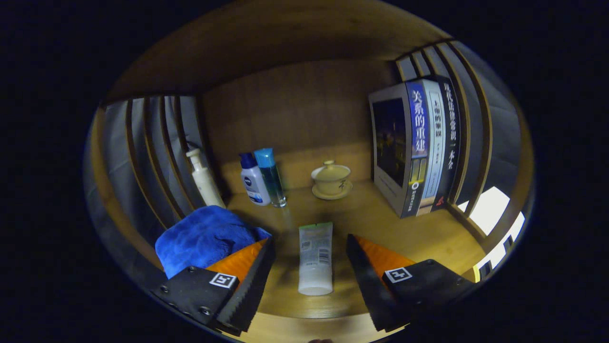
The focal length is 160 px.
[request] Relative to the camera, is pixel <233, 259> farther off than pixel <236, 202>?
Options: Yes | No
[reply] No
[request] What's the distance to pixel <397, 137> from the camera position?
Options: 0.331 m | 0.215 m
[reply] 0.215 m
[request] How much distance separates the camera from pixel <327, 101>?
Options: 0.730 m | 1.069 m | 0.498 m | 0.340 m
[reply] 0.340 m
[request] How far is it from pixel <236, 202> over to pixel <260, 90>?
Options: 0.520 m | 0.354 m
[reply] 0.354 m
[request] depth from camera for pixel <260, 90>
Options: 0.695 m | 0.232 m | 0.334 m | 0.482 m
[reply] 0.334 m
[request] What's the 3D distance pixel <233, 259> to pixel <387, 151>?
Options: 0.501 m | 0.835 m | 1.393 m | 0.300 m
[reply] 0.300 m
